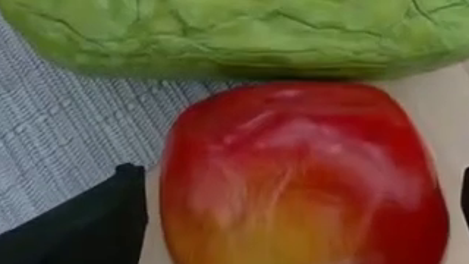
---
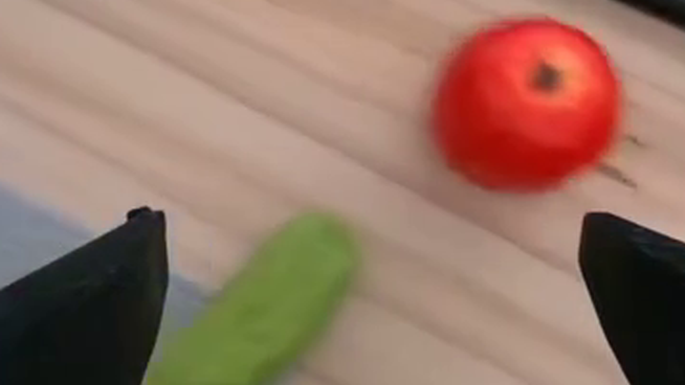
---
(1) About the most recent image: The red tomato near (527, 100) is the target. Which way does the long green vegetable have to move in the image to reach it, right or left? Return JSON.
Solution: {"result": "right"}
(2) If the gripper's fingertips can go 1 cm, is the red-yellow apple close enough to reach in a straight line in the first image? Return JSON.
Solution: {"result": false}
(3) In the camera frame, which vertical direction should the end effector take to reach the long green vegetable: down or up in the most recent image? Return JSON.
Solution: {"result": "down"}
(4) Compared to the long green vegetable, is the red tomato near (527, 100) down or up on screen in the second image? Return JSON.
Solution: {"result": "up"}
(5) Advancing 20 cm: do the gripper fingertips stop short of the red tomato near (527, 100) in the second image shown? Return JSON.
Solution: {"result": false}
